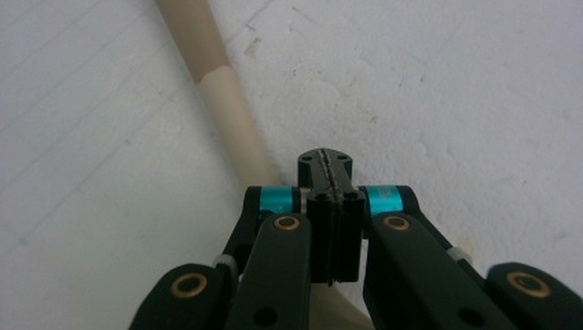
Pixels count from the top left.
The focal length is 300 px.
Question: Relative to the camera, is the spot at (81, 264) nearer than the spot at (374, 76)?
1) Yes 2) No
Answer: 1

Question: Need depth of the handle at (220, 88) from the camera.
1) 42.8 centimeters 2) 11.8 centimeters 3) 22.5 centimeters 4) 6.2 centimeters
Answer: 2

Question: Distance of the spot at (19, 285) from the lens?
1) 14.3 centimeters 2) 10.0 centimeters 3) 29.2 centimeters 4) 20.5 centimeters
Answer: 2

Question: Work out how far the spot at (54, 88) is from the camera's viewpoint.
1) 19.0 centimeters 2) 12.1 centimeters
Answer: 2

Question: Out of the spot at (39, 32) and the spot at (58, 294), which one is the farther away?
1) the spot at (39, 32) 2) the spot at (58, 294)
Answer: 1

